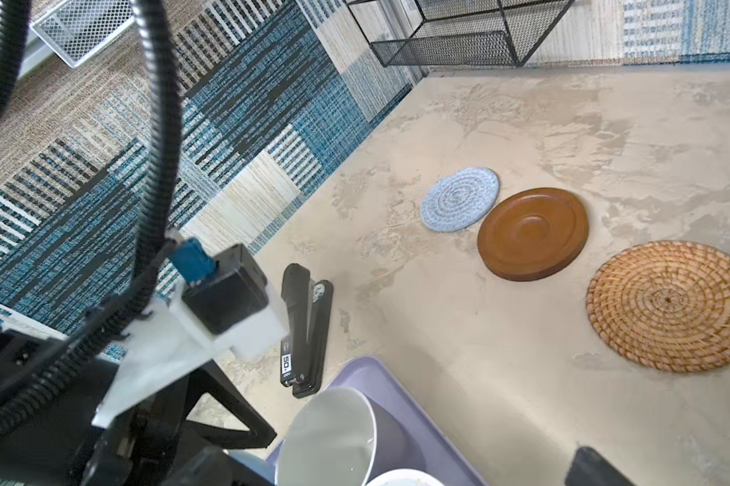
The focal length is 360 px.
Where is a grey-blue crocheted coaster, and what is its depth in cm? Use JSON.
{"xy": [462, 194], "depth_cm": 46.0}
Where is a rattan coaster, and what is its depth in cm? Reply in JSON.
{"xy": [673, 297], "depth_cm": 27.1}
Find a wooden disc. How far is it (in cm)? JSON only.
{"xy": [532, 234], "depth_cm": 36.8}
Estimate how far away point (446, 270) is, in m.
0.411
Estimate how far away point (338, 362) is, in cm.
41.3
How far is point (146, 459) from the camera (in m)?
0.173
